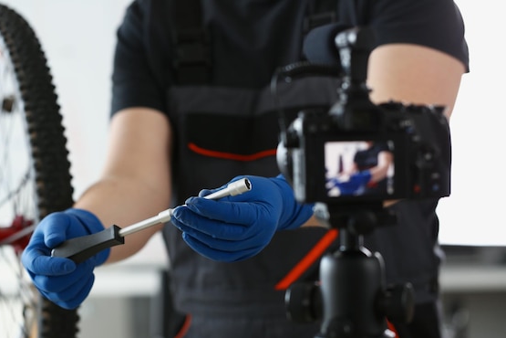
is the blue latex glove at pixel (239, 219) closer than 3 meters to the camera yes
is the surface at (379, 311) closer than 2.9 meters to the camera yes
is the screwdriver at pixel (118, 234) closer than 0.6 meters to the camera no
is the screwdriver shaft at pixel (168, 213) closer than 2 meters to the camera yes
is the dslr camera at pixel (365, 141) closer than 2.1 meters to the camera yes
